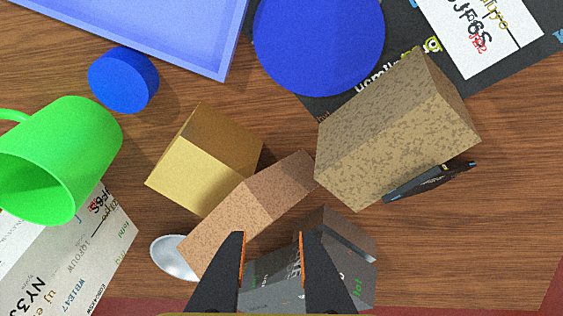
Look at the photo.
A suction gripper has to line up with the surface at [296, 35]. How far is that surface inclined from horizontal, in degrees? 0
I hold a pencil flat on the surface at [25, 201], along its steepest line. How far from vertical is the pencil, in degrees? 1
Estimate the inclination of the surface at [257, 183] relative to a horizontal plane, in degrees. 90
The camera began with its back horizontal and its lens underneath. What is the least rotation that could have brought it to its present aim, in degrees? 39
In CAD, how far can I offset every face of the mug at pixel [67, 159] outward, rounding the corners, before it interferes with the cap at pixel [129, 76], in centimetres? 2.5
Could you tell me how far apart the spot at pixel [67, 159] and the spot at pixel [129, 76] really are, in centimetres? 8.5
